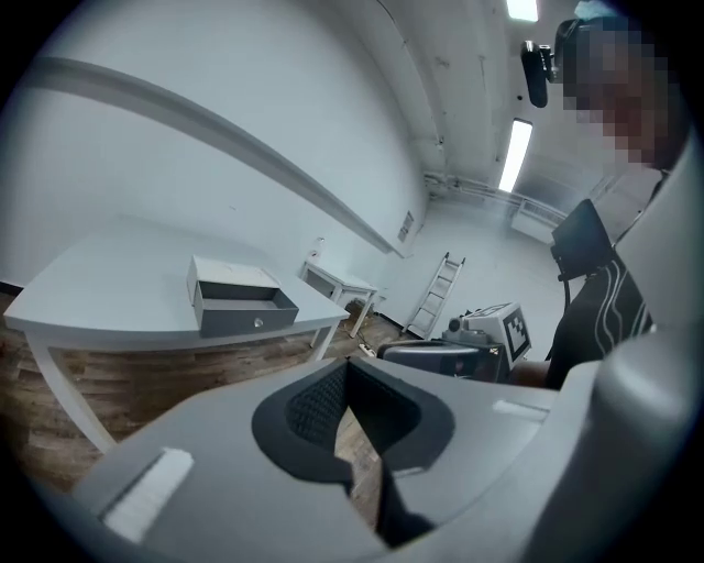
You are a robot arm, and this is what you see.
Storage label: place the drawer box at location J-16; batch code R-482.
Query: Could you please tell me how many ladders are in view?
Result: One ladder
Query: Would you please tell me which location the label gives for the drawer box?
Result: J-16
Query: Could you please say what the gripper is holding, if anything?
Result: Nothing, it is empty
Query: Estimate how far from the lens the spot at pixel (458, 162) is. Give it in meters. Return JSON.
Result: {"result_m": 2.15}
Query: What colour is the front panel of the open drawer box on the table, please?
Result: The front panel of the drawer is grey.
